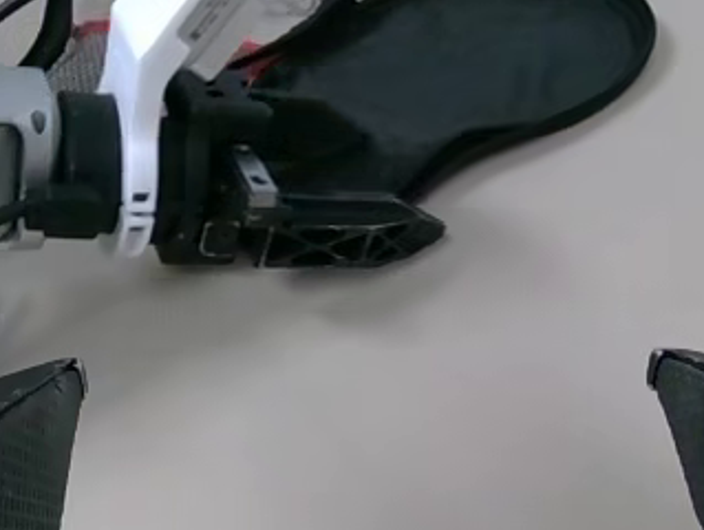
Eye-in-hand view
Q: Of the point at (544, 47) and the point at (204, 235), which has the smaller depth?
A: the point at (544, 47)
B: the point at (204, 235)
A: B
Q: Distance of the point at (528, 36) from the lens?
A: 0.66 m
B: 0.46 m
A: B
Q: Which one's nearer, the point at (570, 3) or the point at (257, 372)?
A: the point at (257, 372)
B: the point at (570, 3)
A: A
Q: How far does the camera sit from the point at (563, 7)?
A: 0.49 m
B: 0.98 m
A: A
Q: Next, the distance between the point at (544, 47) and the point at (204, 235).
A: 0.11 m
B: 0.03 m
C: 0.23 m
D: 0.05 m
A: C
